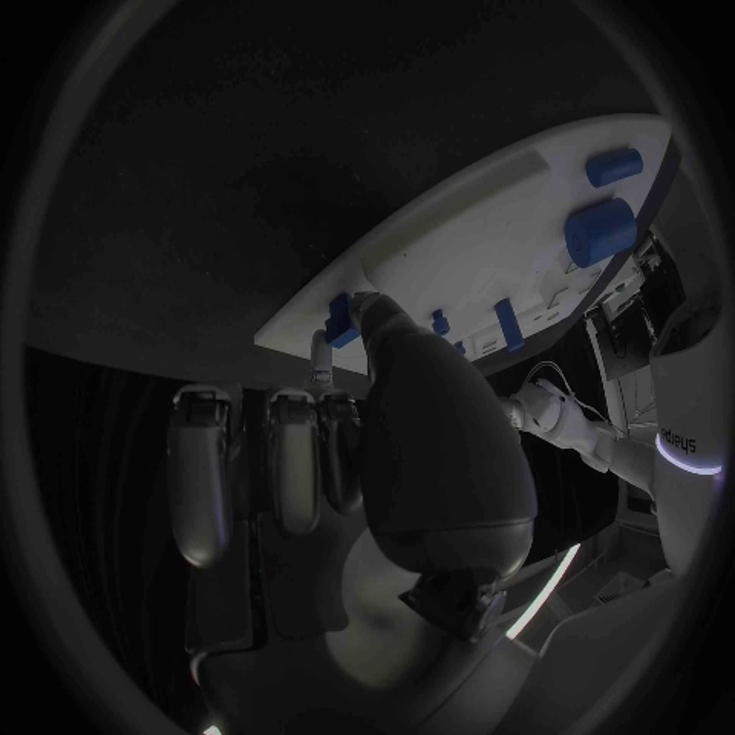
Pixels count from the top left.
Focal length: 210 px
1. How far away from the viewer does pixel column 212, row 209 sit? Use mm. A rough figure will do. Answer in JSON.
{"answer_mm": 71}
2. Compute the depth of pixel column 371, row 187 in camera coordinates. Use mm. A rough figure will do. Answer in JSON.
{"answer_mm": 86}
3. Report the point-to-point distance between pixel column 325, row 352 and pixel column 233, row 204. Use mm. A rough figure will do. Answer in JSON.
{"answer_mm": 103}
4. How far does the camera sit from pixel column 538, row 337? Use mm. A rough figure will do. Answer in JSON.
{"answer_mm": 390}
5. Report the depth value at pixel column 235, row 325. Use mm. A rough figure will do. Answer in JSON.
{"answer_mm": 149}
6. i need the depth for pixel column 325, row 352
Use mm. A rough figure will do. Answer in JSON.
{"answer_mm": 157}
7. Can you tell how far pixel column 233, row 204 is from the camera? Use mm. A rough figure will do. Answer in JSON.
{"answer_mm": 74}
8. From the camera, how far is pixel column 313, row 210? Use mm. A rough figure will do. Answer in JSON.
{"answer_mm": 91}
